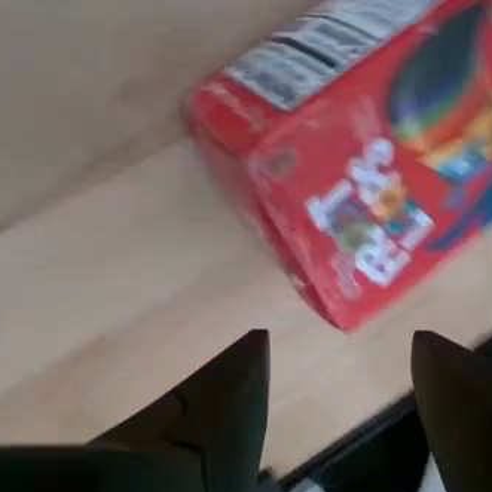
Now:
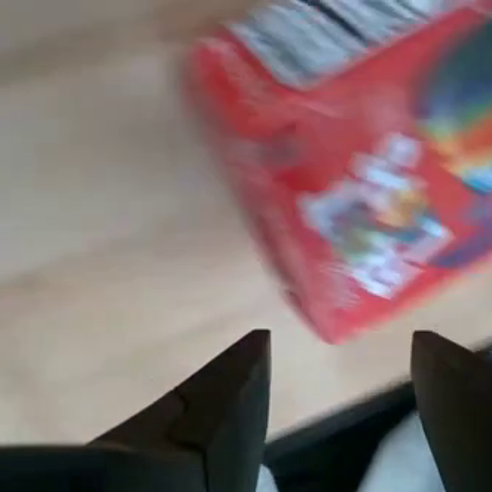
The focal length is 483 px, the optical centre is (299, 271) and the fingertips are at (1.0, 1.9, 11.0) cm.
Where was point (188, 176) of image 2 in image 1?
[214, 224]
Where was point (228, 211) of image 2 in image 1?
[251, 247]
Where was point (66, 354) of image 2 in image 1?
[140, 391]
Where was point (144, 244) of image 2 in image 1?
[191, 288]
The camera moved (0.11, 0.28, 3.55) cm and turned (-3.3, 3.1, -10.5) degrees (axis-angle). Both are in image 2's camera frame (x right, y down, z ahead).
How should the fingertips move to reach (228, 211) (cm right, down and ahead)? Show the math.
In image 1: (251, 247)
Lens distortion: small
Corrected for the turn = (251, 247) rotated by (3.3, -3.1, 10.5) degrees = (232, 208)
Disparity in x = 232 - 228 = 4 px, too small to triangulate
Depth by eye: about 14.4 cm
Right of the camera = (x - centre x) * depth / focal length = (228 - 299) * 14.4 / 483 = -2.1 cm
Down from the camera = (y - centre y) * depth / focal length = (211 - 271) * 14.4 / 483 = -1.8 cm
From the fingertips = (right, down, depth) - fingertips = (-2.1, -1.8, 14.4) - (1.0, 1.9, 11.0) = (-3.1, -3.7, 3.4) cm
Between the fingers? no
